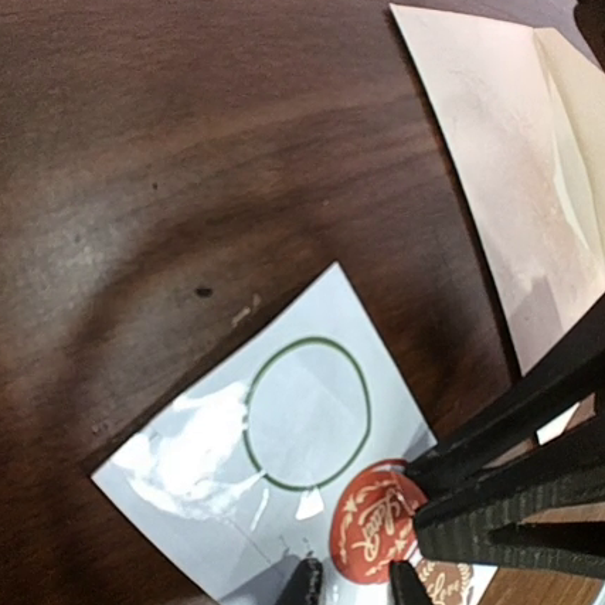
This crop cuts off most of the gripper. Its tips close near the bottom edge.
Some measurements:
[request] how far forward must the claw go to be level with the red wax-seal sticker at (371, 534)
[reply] 0.5in
